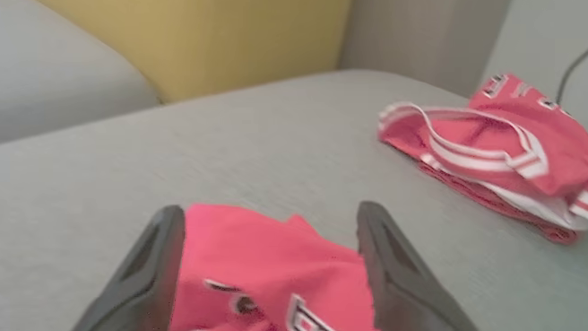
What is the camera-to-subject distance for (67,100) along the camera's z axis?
506 mm

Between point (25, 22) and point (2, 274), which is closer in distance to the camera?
point (2, 274)

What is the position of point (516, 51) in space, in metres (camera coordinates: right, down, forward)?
(0.428, -0.219, 0.868)

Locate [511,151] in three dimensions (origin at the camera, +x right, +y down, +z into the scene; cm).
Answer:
(17.0, -1.1, 35.1)

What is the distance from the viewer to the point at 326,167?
354mm

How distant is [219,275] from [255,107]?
0.314m

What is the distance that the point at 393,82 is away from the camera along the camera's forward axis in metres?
0.626

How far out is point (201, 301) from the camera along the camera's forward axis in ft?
0.509

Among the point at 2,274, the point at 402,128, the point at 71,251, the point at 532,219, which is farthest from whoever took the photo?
the point at 402,128

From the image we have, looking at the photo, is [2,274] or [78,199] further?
[78,199]

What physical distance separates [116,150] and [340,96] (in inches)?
10.63

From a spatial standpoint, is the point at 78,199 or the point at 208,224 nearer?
the point at 208,224

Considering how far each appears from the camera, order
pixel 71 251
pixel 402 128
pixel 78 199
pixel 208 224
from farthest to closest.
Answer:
pixel 402 128
pixel 78 199
pixel 71 251
pixel 208 224

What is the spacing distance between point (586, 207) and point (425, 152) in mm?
121

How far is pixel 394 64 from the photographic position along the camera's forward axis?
2.497 feet

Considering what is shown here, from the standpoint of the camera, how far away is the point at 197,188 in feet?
0.983

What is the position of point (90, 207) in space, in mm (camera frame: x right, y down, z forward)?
(-127, 27, 267)

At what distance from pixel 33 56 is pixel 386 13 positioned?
0.536 m

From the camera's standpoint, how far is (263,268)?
156 mm

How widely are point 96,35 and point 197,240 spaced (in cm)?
70.6

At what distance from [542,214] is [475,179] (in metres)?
0.051

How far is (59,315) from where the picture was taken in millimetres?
196

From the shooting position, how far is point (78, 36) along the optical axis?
2.124 ft
